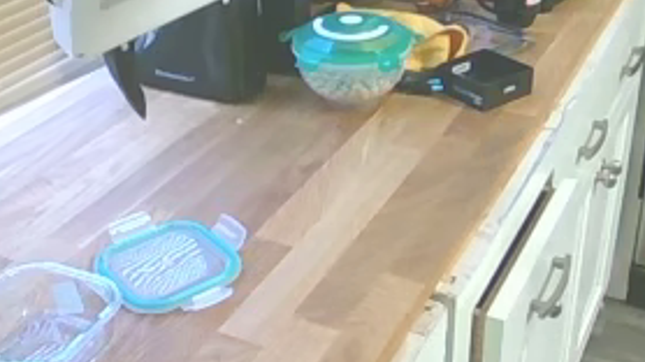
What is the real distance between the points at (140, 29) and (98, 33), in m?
0.038
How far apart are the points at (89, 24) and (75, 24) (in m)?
0.012
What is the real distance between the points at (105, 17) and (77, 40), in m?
0.027
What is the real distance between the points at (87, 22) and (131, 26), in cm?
4.1
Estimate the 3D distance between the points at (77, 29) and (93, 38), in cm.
1.9
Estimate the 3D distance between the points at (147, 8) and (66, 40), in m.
0.070
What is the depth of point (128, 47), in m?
0.733
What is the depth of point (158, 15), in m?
0.723
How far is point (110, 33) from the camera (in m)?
0.703
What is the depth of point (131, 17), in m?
0.707
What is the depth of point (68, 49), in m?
0.689
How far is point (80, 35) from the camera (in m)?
0.685
